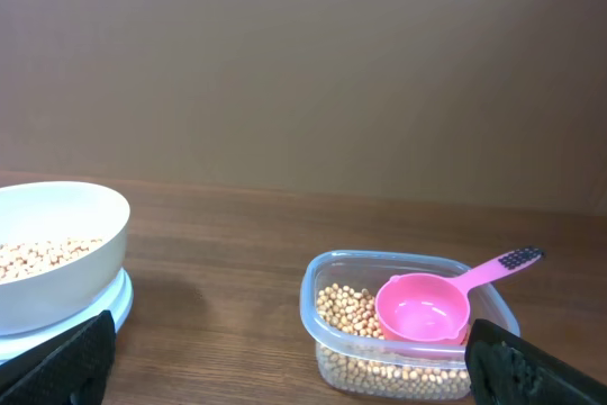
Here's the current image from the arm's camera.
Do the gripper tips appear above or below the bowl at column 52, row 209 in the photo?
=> Below.
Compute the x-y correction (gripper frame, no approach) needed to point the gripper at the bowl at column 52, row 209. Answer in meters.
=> Left: 0.248 meters; down: 0.090 meters.
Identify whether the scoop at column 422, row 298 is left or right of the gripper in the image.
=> Right.
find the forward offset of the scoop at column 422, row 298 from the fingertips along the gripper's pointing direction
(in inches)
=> Approx. 7.5 inches.
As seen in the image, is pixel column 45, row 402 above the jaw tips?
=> No.
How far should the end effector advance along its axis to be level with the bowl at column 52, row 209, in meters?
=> Approx. 0.261 meters.
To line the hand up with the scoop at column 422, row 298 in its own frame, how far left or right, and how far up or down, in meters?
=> Right: 0.116 meters; down: 0.144 meters.
